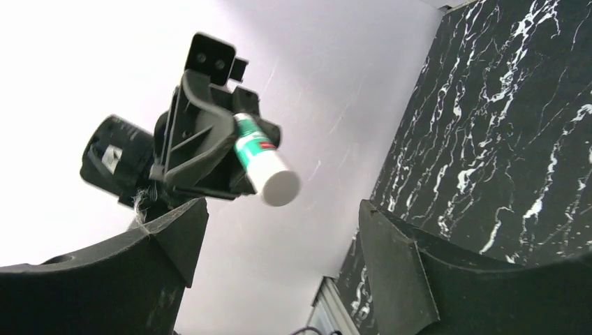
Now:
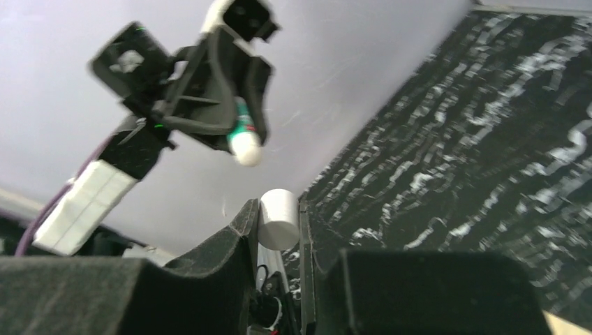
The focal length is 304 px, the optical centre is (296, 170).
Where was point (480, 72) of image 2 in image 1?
[477, 56]
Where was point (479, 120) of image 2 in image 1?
[498, 95]
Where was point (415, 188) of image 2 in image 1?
[462, 188]
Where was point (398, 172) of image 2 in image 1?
[439, 180]
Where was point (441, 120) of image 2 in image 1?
[459, 113]
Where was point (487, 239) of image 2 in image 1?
[572, 206]
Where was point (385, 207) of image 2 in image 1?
[440, 221]
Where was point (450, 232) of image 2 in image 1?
[524, 216]
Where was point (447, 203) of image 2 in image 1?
[505, 187]
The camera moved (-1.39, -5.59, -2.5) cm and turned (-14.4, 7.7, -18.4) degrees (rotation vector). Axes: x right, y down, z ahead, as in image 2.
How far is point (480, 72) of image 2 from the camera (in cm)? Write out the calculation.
In image 1: (477, 56)
Lens distortion: small
Corrected for the turn = (477, 56) rotated by (14.4, -7.7, 18.4) degrees = (480, 35)
Disparity in y = 35 - 72 = -37 px
Pixels from centre = 35 - 170 = -135 px
Depth = (focal length · move down - pixels from centre · move ahead) / disparity = (304 · (-5.59) - (-135) · (-2.5)) / (-37) = (-1699.36 - 337.5) / (-37) = -2036.86 / (-37) = 55.1 cm
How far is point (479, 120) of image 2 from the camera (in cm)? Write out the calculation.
In image 1: (498, 95)
Lens distortion: small
Corrected for the turn = (498, 95) rotated by (14.4, -7.7, 18.4) degrees = (480, 82)
Disparity in y = 82 - 120 = -38 px
Pixels from centre = 82 - 170 = -88 px
Depth = (focal length · move down - pixels from centre · move ahead) / disparity = (304 · (-5.59) - (-88) · (-2.5)) / (-38) = (-1699.36 - 220) / (-38) = -1919.36 / (-38) = 50.5 cm
